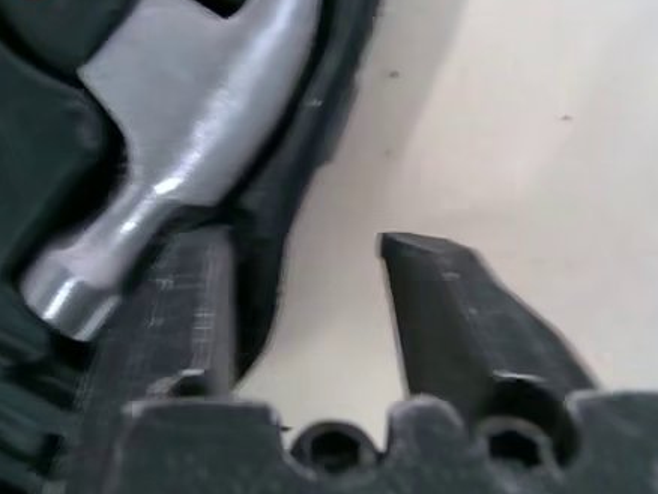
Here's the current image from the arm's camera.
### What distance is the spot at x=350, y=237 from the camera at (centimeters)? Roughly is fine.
~12 centimeters.

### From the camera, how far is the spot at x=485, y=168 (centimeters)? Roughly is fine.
~12 centimeters.

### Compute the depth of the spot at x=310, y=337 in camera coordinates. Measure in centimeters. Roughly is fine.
~12 centimeters.

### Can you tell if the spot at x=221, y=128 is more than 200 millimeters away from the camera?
No.

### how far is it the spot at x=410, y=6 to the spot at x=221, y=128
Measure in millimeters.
~49 millimeters.

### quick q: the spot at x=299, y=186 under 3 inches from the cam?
No.

